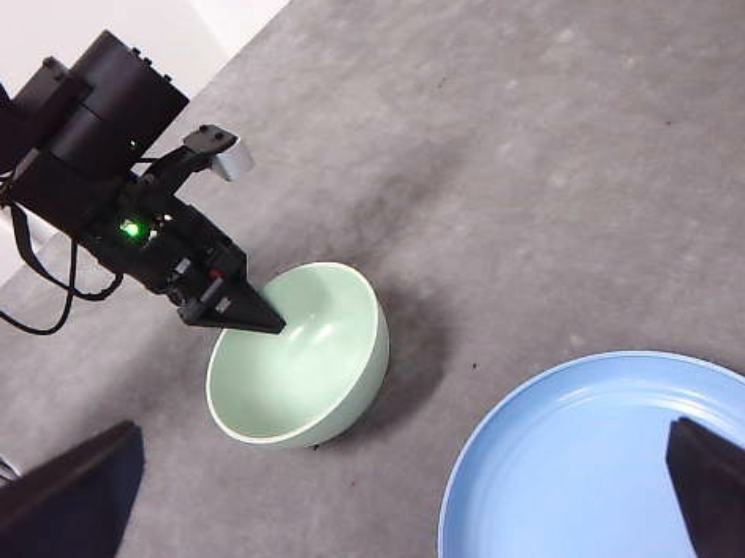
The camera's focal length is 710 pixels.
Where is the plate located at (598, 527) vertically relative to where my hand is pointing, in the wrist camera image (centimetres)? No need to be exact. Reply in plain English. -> Shift 19 centimetres down to line up.
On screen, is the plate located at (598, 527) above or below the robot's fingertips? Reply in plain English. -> In the picture, the plate located at (598, 527) is below the robot's fingertips.
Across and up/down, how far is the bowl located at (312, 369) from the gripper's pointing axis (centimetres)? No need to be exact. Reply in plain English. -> The gripper should go 7 centimetres left and 18 centimetres down.
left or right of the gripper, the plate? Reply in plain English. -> My answer: right.
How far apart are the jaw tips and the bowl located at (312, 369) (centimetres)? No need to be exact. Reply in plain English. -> My estimate: 41 centimetres.
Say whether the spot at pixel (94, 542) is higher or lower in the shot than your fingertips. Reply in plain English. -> In the shot, the spot at pixel (94, 542) appears lower than the fingertips.
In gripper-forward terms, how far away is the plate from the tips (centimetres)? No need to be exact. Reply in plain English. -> 20 centimetres more.
